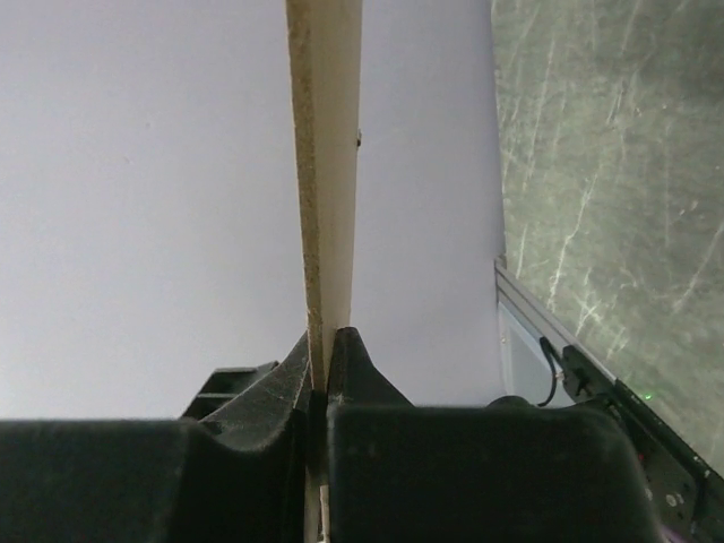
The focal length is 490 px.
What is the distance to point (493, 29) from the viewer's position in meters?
0.560

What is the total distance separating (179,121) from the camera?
56.6cm

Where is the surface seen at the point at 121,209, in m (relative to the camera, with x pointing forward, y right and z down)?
(0.605, -0.301, -0.077)

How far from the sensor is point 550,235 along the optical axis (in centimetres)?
56.0

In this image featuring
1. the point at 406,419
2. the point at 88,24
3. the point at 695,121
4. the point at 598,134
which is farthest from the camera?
the point at 88,24

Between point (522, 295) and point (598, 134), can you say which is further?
point (522, 295)

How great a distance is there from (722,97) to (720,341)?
0.551 feet

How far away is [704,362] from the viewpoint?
37.2 centimetres

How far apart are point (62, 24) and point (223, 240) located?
29.1 centimetres

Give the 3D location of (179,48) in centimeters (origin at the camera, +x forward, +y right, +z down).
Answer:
(53.1, -20.1, -24.5)

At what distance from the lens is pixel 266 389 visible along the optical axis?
0.089 meters

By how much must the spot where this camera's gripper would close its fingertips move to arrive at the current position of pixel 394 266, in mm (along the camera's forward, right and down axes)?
(558, 54, -25)

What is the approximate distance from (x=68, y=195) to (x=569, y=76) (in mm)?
569

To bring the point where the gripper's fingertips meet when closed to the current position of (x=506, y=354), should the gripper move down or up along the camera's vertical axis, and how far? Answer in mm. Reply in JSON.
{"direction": "down", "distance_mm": 117}

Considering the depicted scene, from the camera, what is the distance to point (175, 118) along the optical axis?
0.564m

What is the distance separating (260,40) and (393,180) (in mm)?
232

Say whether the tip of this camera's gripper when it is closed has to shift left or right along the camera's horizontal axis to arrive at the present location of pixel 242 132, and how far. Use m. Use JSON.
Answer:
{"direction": "left", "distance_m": 0.135}

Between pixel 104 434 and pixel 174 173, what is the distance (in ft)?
2.013

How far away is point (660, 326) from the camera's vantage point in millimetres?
412

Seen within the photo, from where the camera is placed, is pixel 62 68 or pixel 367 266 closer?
pixel 62 68

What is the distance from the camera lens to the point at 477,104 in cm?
62.0

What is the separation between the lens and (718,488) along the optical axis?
1.285ft

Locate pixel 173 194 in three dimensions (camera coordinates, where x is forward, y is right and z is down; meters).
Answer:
(0.606, -0.235, -0.097)

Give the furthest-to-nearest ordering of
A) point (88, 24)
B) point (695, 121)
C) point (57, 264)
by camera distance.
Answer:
1. point (57, 264)
2. point (88, 24)
3. point (695, 121)

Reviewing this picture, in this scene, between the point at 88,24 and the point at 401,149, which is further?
the point at 401,149

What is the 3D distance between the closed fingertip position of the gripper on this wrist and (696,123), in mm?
308

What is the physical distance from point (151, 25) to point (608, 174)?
0.483 meters
